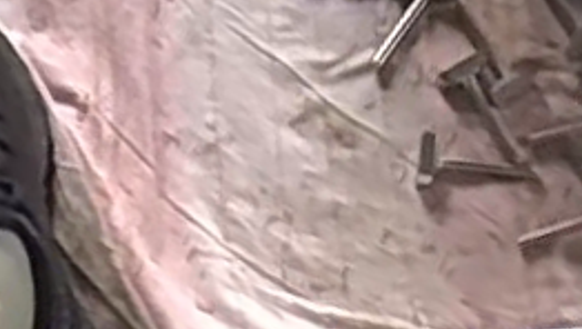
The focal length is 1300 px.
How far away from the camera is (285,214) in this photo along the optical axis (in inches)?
25.68

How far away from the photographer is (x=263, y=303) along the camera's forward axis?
639mm

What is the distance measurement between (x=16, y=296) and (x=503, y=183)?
0.809 ft

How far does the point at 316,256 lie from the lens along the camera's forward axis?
64.5 centimetres

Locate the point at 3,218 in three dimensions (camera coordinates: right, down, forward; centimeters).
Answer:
(-12.3, 2.3, 56.3)

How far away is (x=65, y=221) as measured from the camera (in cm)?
64.1

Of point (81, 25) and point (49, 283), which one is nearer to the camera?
point (49, 283)

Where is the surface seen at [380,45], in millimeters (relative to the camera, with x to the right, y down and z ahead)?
(47, -62, 673)

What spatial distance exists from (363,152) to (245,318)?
0.342ft

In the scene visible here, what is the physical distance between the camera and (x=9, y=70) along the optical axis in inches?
25.43

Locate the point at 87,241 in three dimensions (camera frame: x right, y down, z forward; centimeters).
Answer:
(-9.8, 3.7, 63.3)

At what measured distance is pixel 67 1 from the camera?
68.6 cm

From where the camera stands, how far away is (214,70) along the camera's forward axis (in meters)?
0.67

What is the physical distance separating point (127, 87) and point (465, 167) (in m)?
0.18

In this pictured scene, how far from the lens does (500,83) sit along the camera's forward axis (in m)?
0.66

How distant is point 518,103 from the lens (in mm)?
660

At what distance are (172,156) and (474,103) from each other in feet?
0.51

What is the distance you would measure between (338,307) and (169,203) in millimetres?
99

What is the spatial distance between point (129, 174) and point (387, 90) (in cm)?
13.8

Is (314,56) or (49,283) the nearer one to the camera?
(49,283)

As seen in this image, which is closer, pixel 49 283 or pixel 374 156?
pixel 49 283
